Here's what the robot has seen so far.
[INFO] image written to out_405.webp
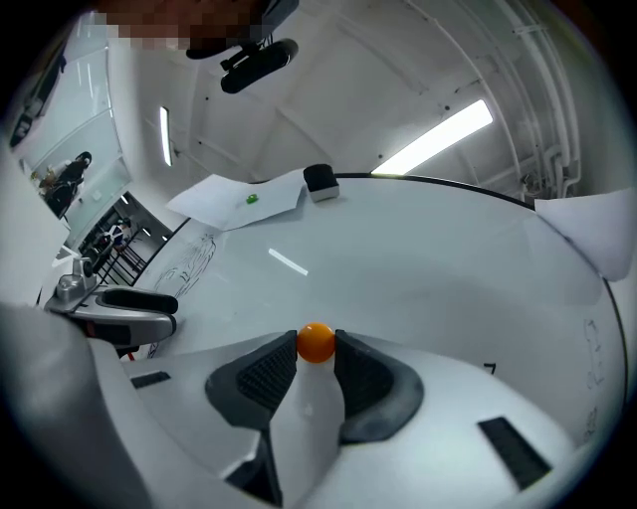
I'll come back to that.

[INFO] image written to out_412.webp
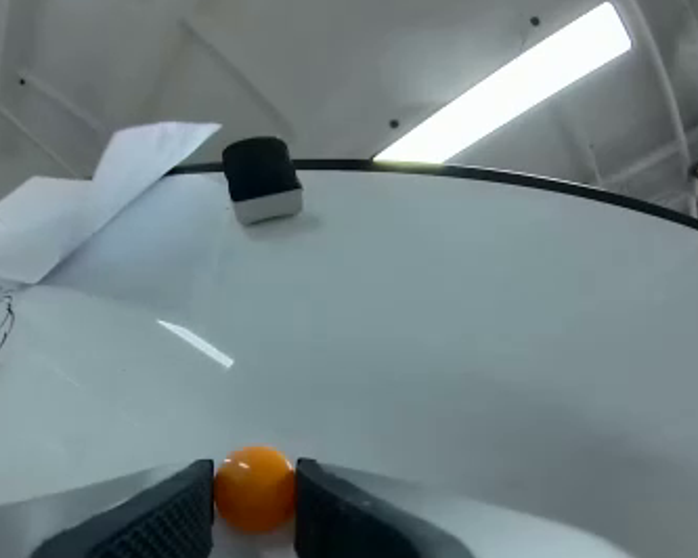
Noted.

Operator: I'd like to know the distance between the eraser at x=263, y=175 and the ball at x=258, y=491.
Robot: 0.7 feet or so.
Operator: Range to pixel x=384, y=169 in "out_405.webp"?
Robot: 4.0 feet from the camera.
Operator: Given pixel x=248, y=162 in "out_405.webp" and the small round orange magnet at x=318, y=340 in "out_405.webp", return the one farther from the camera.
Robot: Pixel x=248, y=162 in "out_405.webp", it's more distant.
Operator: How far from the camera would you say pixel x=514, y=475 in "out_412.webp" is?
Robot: About 0.3 feet.
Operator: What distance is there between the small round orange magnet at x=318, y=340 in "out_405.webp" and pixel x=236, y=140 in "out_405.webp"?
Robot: 10.9 feet or so.
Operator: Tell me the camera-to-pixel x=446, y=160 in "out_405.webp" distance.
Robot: About 4.3 feet from the camera.
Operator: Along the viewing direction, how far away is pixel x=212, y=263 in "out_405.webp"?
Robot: About 0.7 feet.
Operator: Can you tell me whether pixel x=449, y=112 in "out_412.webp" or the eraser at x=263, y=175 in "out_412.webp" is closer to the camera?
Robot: Should be the eraser at x=263, y=175 in "out_412.webp".
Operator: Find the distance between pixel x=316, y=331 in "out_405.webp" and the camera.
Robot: Estimated at 0.4 feet.
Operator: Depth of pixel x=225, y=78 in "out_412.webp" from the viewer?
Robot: Depth: 6.4 feet.
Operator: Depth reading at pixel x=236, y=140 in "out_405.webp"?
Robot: Its depth is about 7.0 feet.
